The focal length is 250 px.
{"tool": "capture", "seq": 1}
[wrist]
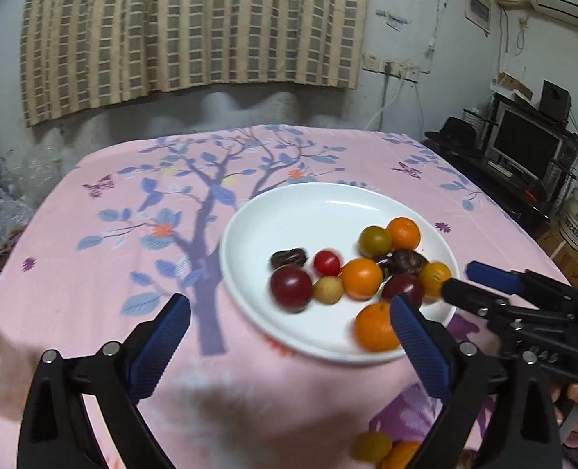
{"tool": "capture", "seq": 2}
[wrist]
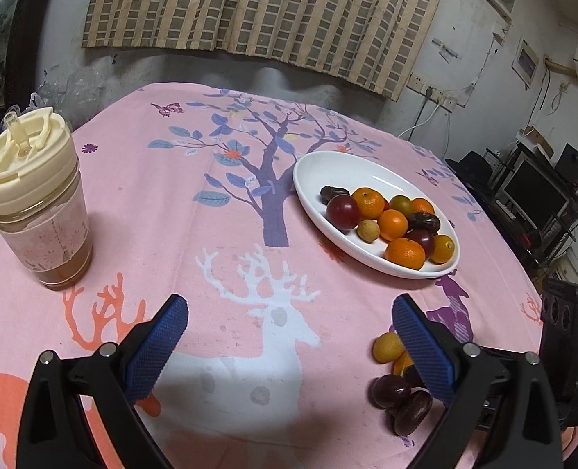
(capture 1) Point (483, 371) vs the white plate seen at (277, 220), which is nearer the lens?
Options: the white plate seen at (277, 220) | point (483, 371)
point (483, 371)
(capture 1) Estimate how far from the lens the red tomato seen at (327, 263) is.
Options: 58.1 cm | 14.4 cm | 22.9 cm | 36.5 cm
22.9 cm
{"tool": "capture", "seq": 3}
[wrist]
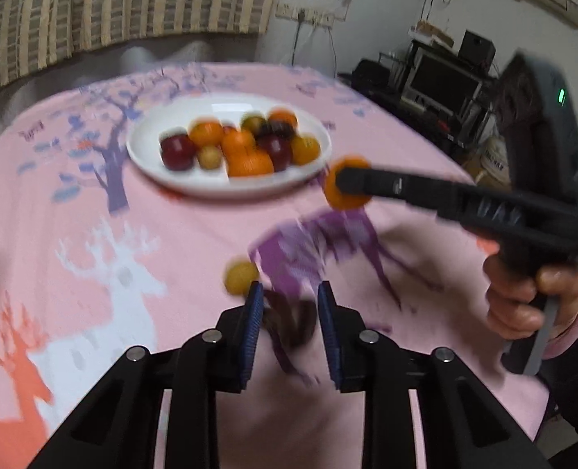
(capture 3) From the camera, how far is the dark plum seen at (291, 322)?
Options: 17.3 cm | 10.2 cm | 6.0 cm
17.3 cm
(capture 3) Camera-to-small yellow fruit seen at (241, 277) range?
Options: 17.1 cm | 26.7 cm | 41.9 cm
17.1 cm
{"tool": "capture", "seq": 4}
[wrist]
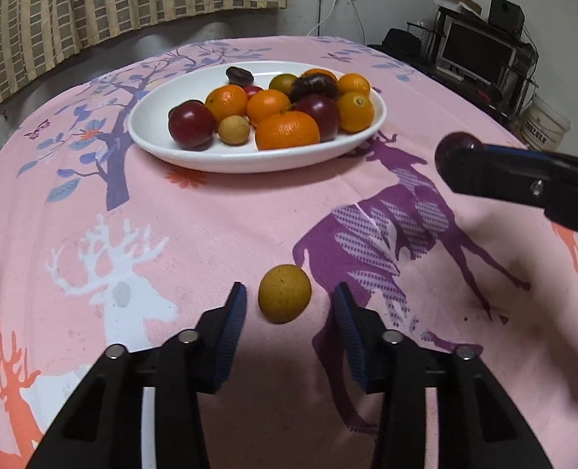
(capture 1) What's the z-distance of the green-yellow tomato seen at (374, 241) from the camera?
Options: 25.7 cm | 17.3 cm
25.7 cm
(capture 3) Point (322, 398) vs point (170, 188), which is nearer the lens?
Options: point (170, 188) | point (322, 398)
point (322, 398)
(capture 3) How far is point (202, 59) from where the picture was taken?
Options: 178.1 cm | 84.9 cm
84.9 cm
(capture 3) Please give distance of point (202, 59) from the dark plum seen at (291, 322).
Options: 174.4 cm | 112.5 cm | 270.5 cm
112.5 cm
